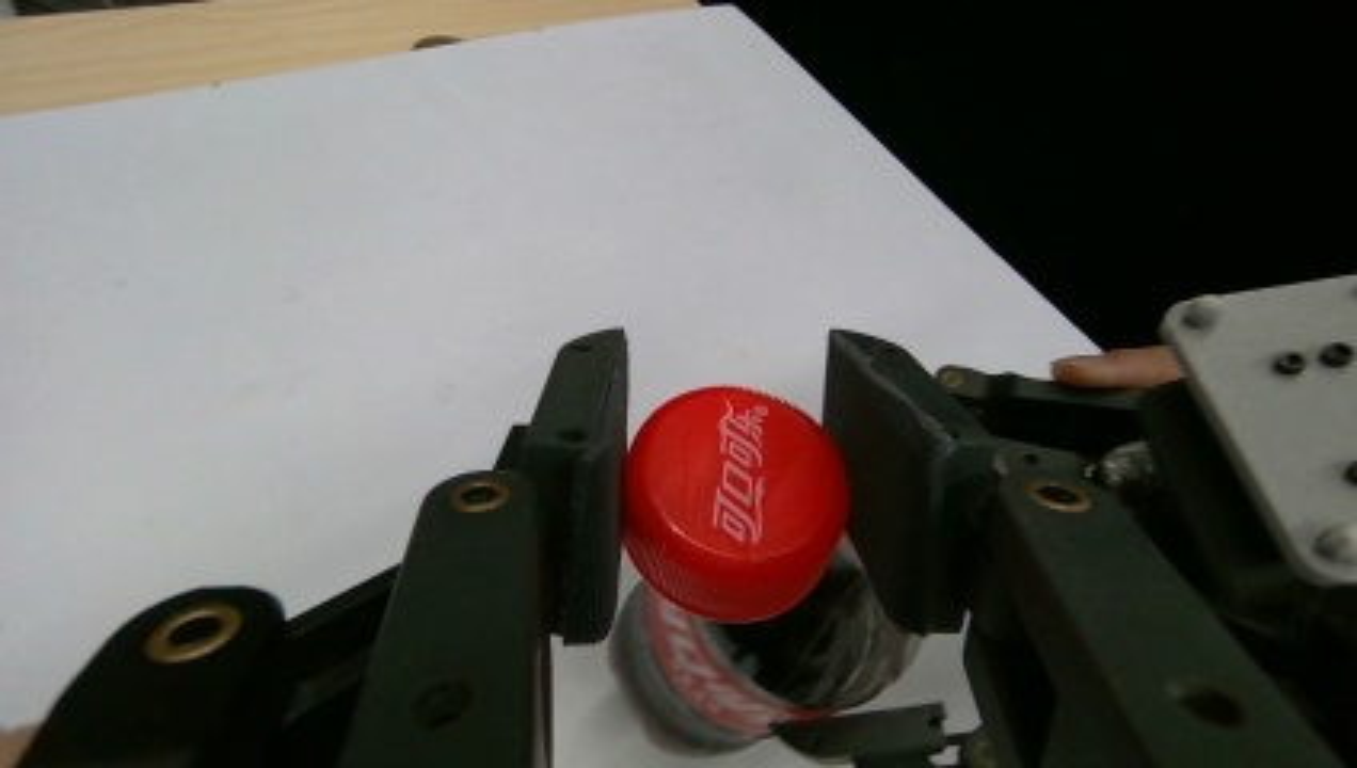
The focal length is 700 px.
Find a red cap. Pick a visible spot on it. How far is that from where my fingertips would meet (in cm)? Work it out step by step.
Where the fingertips would meet: pixel (741, 396), depth ≈ 11.2 cm
Red cap: pixel (734, 504), depth ≈ 9.3 cm
Forward = object depth - fingertip depth = 9.3 - 11.2 = -1.9 cm
Right of the fingertips ≈ -0.2 cm
Down from the fingertips ≈ 1.4 cm
Straight-line distance = sqrt(forward^2 + right^2 + down^2) = sqrt((-1.9)^2 + (-0.2)^2 + 1.4^2) = 2.4 cm
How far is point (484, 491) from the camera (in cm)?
7.6
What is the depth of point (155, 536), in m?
0.24
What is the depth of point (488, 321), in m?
0.33
